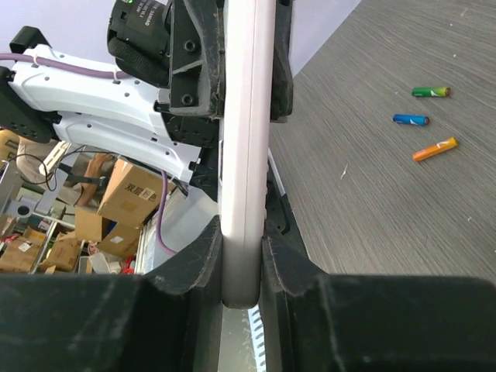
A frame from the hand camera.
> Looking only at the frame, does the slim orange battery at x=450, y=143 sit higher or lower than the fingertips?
higher
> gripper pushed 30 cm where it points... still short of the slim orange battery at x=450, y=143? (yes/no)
no
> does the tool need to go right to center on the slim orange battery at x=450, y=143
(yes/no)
yes
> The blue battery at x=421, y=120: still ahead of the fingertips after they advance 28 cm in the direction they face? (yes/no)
no
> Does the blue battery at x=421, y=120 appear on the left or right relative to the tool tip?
right
